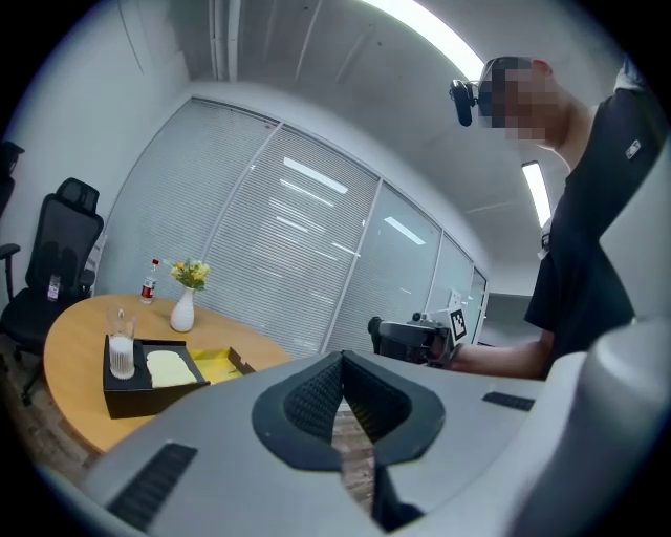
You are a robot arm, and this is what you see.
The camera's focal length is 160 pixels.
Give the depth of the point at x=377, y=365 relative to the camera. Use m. 0.091 m
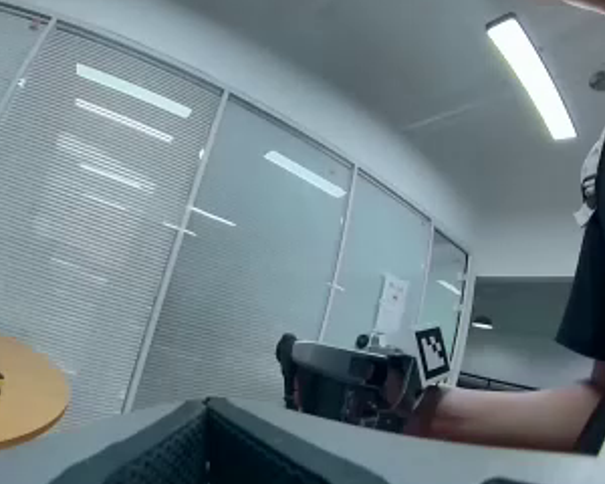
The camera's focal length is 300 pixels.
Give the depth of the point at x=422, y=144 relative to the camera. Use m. 3.008 m
